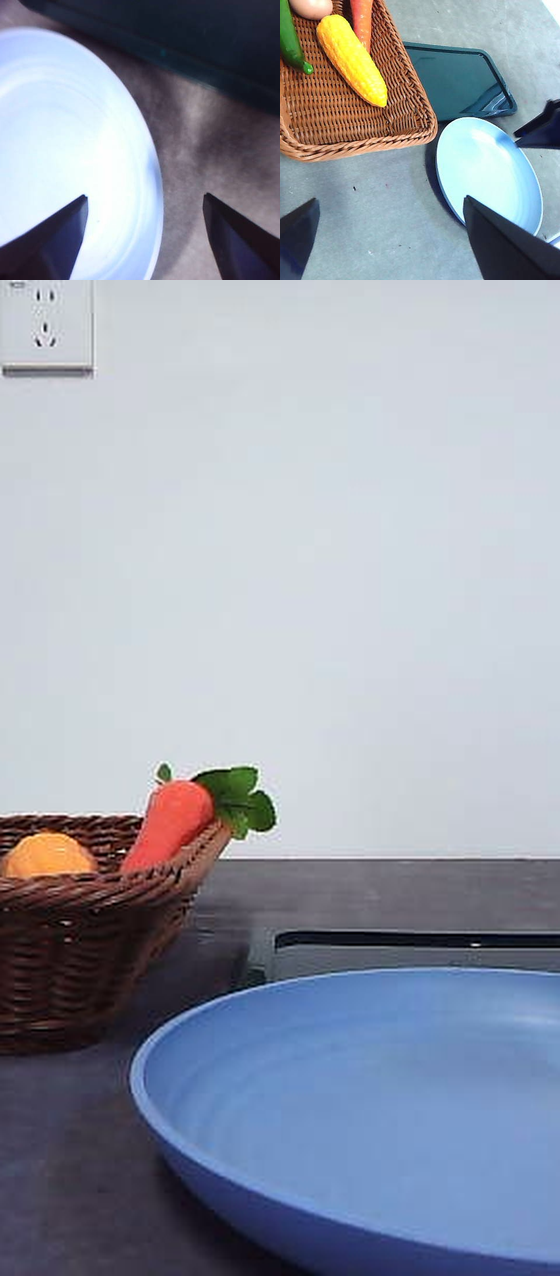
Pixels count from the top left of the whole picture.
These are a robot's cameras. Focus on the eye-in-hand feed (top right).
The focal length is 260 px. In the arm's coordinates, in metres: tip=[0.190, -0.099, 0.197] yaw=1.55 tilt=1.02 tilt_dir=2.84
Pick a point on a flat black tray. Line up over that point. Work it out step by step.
Flat black tray: pixel (458, 79)
Where the gripper would land: (317, 266)
Offset right in the picture: about 0.211 m
Offset up in the picture: about 0.335 m
Picture right, in the arm's axes = (cos(yaw), sin(yaw)) = (cos(1.55), sin(1.55)) = (0.021, 1.000)
Picture up, in the arm's axes = (-sin(yaw), cos(yaw)) = (-1.000, 0.021)
Move = offset right * picture right + offset up * picture up = 0.211 * (0.021, 1.000) + 0.335 * (-1.000, 0.021) = (-0.331, 0.218) m
Target = tip + move = (0.190, -0.099) + (-0.331, 0.218) = (-0.141, 0.119) m
Distance to move = sqrt((-0.331)^2 + 0.218^2) = 0.396 m
Lined up already (within 0.02 m)? 0.396 >= 0.02, so no
